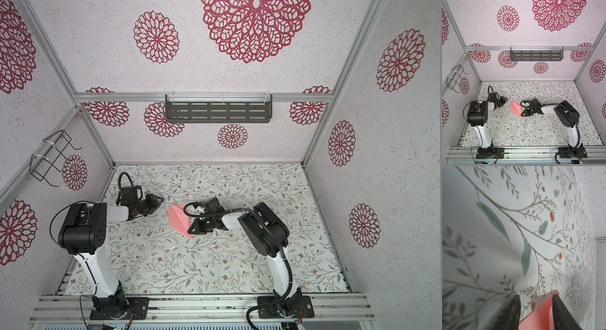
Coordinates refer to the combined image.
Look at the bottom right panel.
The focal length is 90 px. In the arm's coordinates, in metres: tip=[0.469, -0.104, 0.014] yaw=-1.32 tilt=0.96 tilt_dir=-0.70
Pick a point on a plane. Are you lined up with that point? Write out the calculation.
Plane: at (537, 315)
Going straight down, the gripper lands at: (524, 294)
Gap right in the image ≈ 0.025 m
Gap up in the image ≈ -0.035 m
Image right, in the arm's axes = (cos(yaw), sin(yaw)) = (cos(-1.32), sin(-1.32)) = (0.248, -0.969)
Image up, in the arm's axes = (-sin(yaw), cos(yaw)) = (0.969, 0.248)
Move = gap right × image right + gap up × image up = 0.025 × (0.248, -0.969) + (-0.035) × (0.969, 0.248) = (-0.028, -0.033) m
Target = tip + move = (0.469, -0.104) + (-0.028, -0.033) = (0.441, -0.137) m
Distance to move = √((-0.028)² + (-0.033)²) = 0.043 m
Lined up (within 0.02 m)? 0.043 ≥ 0.02, so no
